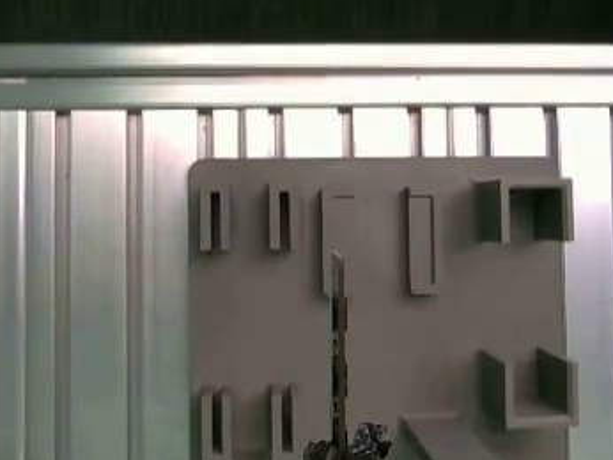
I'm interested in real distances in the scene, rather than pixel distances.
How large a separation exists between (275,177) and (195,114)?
0.06m

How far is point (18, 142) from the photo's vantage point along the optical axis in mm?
382

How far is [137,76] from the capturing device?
1.274ft

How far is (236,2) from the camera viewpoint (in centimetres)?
115.9

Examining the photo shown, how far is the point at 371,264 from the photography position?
0.39 meters

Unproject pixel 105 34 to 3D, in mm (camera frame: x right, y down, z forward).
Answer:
(-338, -329, 1150)

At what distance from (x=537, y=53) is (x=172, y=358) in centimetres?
26.9

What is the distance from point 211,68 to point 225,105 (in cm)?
2.2

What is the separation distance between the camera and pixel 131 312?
0.39 meters

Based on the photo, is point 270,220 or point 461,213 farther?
point 461,213

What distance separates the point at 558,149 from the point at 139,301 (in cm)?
25.2

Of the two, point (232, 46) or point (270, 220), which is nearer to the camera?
point (270, 220)

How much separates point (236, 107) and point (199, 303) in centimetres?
11.0

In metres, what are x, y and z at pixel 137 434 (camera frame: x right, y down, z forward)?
(-0.093, 0.111, 0.390)

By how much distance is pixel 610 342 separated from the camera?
404 mm

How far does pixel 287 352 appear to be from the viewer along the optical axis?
15.28 inches

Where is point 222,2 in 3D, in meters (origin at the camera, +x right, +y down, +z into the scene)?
(-0.142, -0.385, 1.157)

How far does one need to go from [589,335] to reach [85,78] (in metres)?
0.32

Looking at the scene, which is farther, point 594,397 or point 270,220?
point 594,397

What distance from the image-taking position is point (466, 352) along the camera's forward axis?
393 millimetres

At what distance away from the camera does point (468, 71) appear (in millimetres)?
398
